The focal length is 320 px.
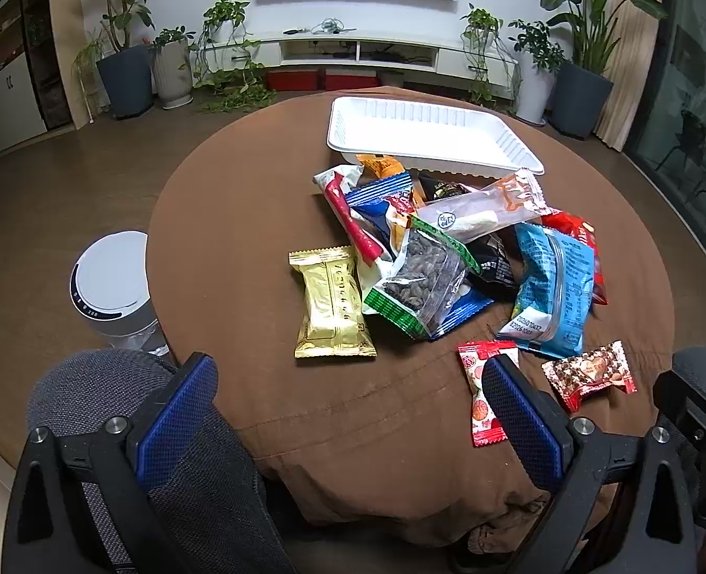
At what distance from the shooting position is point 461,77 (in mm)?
1846

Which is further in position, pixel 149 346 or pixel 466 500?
pixel 149 346

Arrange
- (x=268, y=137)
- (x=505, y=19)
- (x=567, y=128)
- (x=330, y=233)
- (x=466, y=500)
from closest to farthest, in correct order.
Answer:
(x=466, y=500)
(x=330, y=233)
(x=268, y=137)
(x=505, y=19)
(x=567, y=128)

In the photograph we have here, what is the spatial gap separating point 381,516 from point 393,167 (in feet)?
1.008

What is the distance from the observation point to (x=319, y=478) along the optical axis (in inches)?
6.64

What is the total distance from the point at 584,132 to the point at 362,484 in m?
2.900

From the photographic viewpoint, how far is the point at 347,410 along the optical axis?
0.198 meters

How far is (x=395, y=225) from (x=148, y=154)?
6.481ft

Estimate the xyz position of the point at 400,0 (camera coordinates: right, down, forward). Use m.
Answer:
(0.332, -1.946, 1.528)

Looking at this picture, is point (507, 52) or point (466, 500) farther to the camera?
point (507, 52)

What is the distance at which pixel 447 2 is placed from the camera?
4.897 ft

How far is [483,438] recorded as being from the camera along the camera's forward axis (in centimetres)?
18.1

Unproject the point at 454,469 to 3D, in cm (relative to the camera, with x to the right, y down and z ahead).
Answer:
(6.3, 11.5, 17.1)

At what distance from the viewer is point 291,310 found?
245mm

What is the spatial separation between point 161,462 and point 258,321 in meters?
0.175

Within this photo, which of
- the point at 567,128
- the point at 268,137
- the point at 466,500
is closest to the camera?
the point at 466,500

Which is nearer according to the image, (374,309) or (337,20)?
(374,309)

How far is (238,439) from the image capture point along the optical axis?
0.585ft

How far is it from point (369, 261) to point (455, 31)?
2394 millimetres

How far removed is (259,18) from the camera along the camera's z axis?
165.2cm

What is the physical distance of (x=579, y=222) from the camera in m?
0.265

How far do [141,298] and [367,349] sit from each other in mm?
420

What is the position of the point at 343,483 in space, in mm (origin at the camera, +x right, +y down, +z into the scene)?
(-6, 118, 167)
